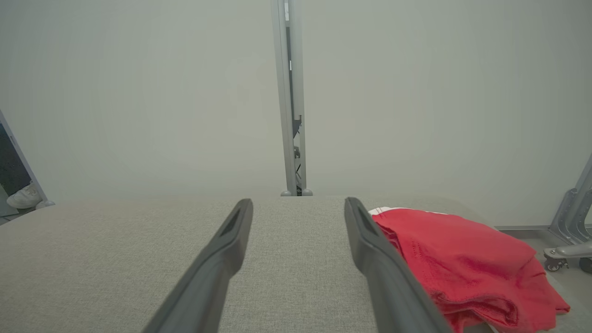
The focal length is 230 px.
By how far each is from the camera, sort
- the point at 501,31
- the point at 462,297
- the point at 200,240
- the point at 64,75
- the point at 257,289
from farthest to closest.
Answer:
the point at 64,75 > the point at 501,31 > the point at 200,240 > the point at 257,289 > the point at 462,297

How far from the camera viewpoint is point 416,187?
792 mm

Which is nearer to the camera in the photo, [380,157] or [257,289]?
[257,289]

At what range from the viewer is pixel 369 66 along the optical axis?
660 mm

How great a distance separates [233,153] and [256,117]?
151 mm

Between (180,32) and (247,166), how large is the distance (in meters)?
0.442

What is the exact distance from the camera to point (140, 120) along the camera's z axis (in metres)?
0.752

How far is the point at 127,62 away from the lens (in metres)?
0.685

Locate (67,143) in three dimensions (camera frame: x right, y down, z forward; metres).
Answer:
(-0.821, -0.147, 0.790)

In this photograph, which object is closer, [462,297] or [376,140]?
[462,297]

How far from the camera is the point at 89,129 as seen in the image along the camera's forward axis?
0.769m

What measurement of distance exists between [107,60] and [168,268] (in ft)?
2.437

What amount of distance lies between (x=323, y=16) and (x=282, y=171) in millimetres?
475

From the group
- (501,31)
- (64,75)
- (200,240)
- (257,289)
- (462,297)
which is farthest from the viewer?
(64,75)

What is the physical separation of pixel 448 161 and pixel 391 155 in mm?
190

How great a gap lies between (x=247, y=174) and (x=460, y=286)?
0.703 m

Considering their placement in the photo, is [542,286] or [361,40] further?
[361,40]

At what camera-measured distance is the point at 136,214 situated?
1.569ft

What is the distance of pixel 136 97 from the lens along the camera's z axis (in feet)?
2.379

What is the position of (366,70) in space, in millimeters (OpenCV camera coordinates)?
(211, -333, 665)

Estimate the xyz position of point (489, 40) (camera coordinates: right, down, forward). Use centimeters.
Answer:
(54.2, -40.0, 60.4)

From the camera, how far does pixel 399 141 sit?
736mm

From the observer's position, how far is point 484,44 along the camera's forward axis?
61.0cm
